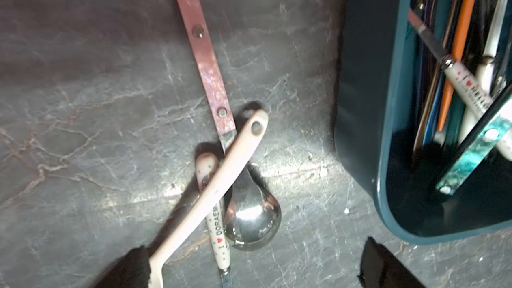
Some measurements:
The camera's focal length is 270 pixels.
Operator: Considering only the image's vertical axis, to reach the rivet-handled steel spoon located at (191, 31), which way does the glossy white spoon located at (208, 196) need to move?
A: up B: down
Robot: A
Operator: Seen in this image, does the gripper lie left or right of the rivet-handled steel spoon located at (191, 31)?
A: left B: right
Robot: B
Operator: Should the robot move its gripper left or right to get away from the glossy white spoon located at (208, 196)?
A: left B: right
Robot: B
